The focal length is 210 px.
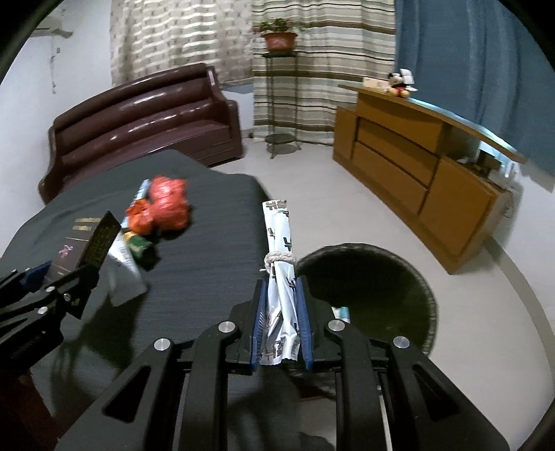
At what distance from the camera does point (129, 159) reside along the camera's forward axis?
1.252 metres

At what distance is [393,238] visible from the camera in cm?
104.1

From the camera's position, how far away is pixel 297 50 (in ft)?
4.536

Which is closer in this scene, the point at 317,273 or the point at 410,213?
the point at 317,273

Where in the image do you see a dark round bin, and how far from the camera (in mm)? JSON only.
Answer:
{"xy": [374, 291], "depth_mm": 346}

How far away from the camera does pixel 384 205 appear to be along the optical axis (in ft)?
4.133

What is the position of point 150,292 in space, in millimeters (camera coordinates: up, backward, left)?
(-56, -169, 123)

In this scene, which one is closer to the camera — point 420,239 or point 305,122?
point 420,239

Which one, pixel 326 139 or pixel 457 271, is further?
pixel 326 139

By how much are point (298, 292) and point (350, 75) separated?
6.660 ft

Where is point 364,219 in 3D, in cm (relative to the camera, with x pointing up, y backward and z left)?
(8.5, -116.8, -48.3)

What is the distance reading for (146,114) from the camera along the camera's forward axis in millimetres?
1508

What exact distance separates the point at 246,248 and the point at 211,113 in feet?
6.638

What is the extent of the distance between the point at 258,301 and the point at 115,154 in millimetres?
2072

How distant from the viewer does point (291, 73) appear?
1.533 meters

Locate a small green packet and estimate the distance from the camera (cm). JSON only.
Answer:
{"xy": [140, 245], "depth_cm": 18.8}

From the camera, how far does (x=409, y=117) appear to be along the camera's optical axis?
796 mm

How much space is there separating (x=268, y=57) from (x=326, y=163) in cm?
105.8

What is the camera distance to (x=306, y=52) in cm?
143.1
